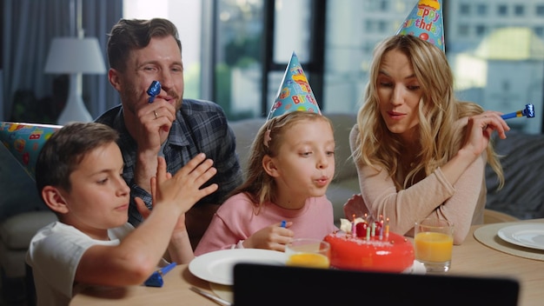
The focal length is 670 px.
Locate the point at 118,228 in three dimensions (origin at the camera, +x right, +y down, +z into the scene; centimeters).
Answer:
(-33, 16, 142)

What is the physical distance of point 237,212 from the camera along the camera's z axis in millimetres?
1649

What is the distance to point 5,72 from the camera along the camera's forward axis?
4.46m

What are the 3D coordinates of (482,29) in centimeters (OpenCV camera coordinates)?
(148, -87, 471)

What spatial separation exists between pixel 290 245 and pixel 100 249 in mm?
372

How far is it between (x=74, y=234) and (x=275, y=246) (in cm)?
43

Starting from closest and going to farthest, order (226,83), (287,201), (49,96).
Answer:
1. (287,201)
2. (49,96)
3. (226,83)

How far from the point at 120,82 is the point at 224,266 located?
54 cm

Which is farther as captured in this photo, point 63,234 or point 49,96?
point 49,96

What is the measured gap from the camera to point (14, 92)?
448 cm

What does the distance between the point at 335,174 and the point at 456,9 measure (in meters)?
3.30

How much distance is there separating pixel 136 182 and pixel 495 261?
84 cm

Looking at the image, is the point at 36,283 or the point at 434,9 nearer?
the point at 36,283

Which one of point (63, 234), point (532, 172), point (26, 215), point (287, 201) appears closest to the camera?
point (63, 234)

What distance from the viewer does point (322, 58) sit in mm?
5637

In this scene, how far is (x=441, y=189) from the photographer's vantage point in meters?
1.67

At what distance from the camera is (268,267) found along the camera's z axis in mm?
835

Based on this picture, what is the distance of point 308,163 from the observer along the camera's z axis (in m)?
1.56

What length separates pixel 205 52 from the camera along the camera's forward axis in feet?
17.6

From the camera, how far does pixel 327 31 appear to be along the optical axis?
18.5 feet

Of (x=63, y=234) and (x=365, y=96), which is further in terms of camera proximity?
(x=365, y=96)

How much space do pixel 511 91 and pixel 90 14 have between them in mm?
2942

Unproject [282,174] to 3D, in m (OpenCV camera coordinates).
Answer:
(0.03, 0.05, 1.61)
